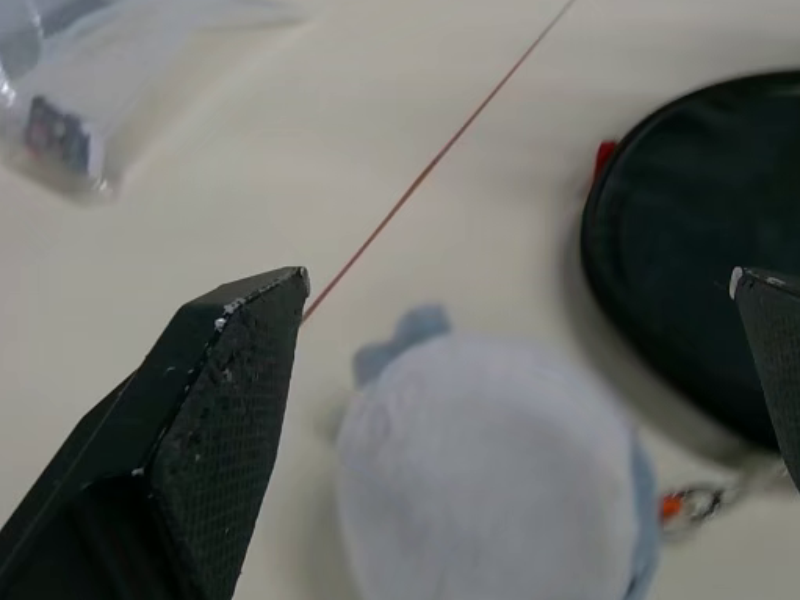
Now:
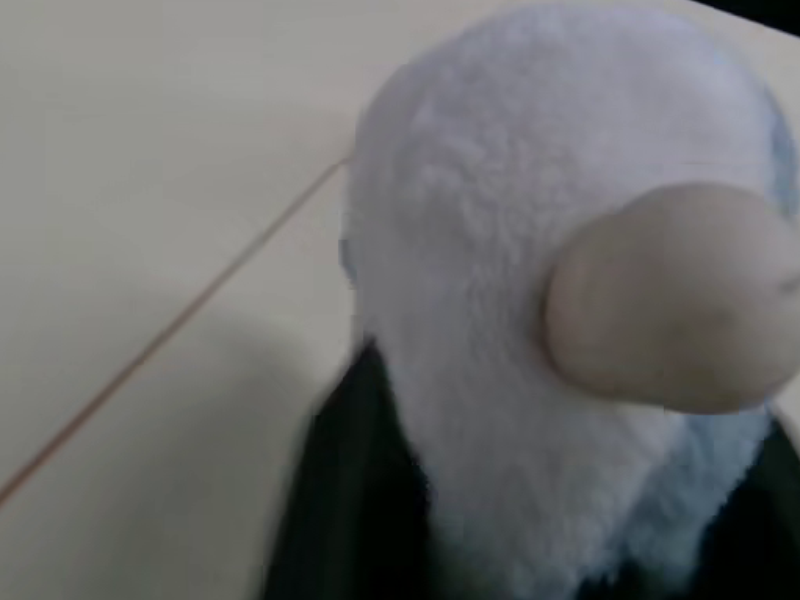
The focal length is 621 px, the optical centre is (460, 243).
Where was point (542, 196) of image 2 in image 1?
out of view
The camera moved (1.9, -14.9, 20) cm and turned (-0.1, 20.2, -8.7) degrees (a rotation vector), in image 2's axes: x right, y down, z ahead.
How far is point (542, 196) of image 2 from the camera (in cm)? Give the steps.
Same point in image 1: out of view, so can't triangulate
Estimated depth ≈ 6.0 cm
